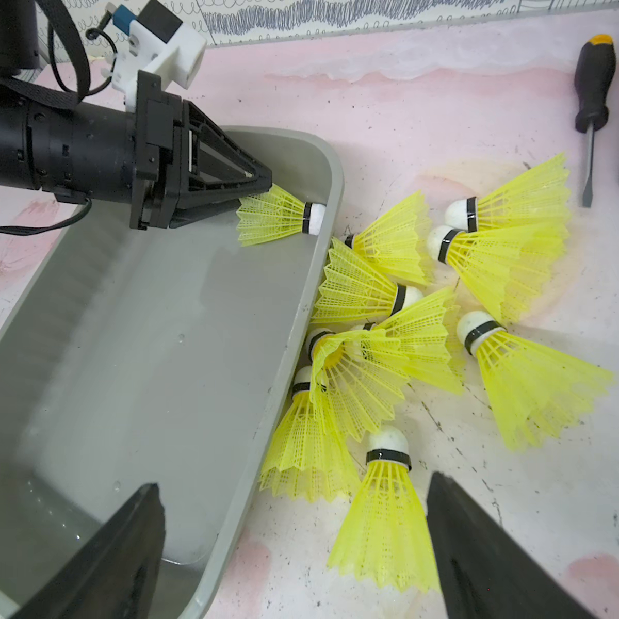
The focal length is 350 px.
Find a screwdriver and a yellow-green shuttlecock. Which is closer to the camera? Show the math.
Screwdriver: at (598, 59), depth ≈ 28.4 cm
Yellow-green shuttlecock: at (542, 388), depth ≈ 17.5 cm
Compare the depths: 17.5 < 28.4
Closer: yellow-green shuttlecock
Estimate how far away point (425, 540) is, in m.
0.17
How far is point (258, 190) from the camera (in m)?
0.27
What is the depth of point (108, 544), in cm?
7.1
